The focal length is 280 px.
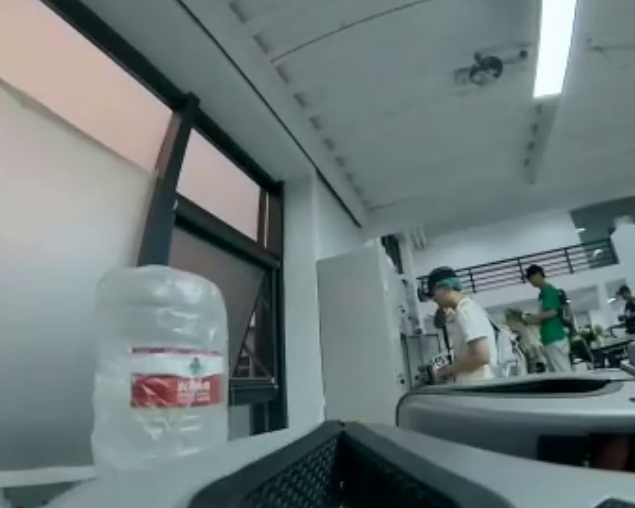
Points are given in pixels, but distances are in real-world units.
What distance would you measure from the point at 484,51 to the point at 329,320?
2035 millimetres

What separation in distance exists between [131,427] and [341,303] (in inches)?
54.35

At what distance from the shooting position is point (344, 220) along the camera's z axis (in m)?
2.75

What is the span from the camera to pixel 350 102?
6.542 feet

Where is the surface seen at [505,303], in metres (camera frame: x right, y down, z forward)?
(4.395, 1.094, 5.817)

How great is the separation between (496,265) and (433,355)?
550.3 centimetres

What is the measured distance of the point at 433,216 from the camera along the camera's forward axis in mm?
2989

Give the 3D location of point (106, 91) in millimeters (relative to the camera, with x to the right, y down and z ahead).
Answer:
(-968, -760, 1081)

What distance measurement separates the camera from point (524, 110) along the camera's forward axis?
193.0cm

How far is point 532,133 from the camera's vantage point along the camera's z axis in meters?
2.14

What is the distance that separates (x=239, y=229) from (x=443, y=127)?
1.83 metres

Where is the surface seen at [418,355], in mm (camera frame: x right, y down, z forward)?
(742, 748, 1936)

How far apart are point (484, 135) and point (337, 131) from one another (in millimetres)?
1317

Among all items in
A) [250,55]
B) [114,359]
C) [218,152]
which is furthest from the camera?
[218,152]

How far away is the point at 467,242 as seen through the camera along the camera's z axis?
266.79 inches

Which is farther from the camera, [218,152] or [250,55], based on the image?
[218,152]

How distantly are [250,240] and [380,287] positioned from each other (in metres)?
0.83

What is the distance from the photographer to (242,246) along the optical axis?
165.9cm

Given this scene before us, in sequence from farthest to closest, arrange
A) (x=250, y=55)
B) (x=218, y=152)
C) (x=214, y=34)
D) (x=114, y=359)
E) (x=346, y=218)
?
(x=346, y=218) > (x=218, y=152) > (x=250, y=55) > (x=214, y=34) > (x=114, y=359)

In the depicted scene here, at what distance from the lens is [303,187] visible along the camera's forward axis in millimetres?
2198

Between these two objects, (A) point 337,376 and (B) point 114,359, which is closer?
(B) point 114,359

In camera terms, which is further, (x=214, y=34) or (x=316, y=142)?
(x=316, y=142)

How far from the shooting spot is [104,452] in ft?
1.17
